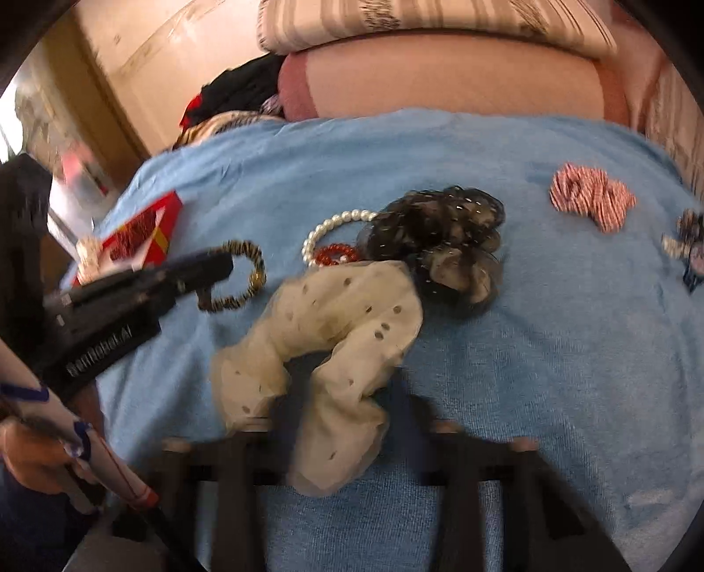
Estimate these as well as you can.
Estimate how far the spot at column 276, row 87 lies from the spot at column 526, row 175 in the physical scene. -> About 627 millimetres
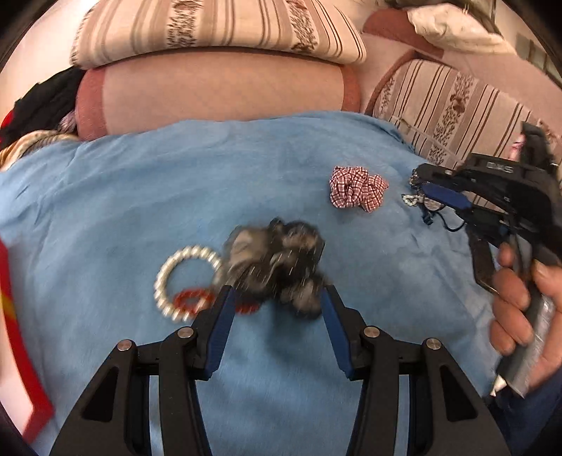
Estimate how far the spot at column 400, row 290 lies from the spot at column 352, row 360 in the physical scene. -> About 185 millimetres
